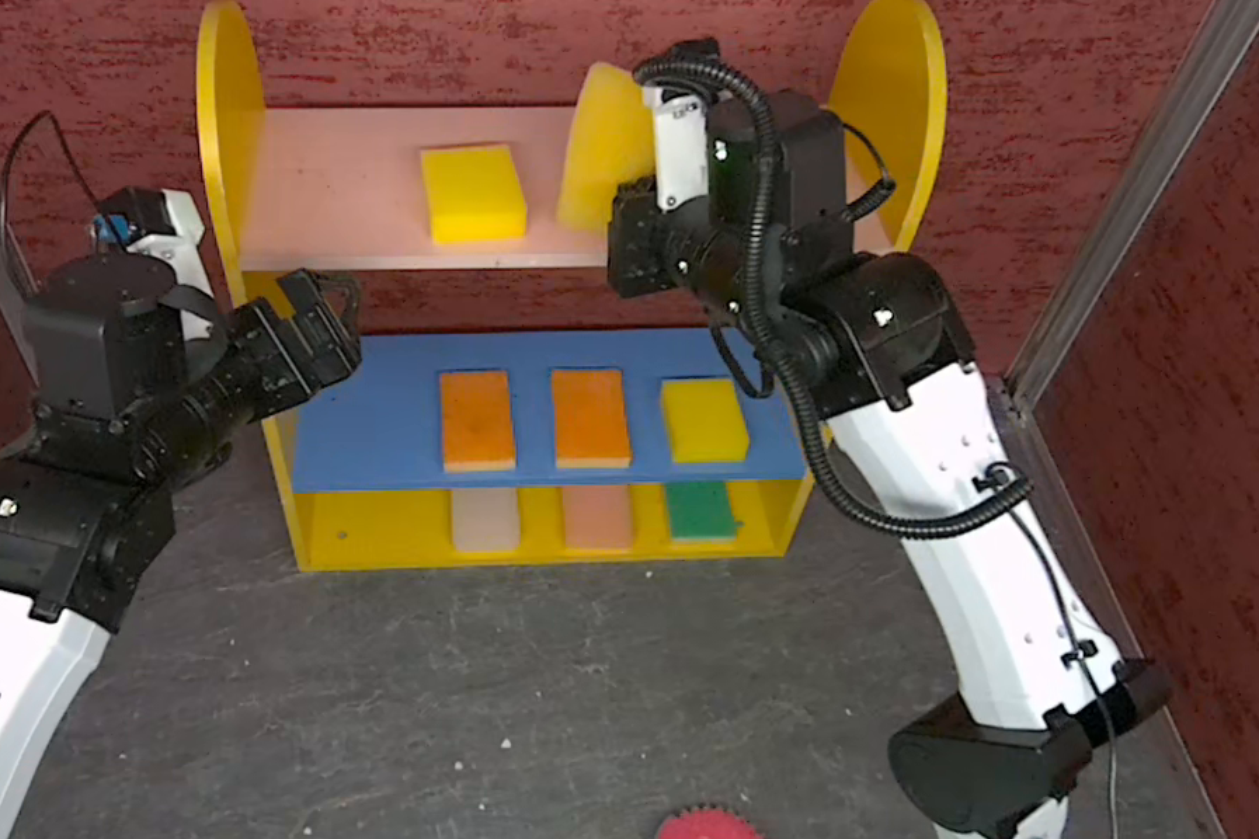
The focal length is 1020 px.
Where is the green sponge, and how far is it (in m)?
(699, 507), 1.079 m
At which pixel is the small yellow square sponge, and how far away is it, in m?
(708, 428), 0.962 m
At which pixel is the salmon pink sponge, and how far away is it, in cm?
(597, 517), 105.9 cm
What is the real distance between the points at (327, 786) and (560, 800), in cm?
20.9
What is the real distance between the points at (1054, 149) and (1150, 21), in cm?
13.7
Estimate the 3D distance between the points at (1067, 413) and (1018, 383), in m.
0.070
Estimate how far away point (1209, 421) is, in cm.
97.1
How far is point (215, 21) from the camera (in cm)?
70.4
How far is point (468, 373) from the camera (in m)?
1.018
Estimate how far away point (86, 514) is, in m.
0.448
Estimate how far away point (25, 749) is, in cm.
44.2
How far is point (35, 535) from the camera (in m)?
0.447
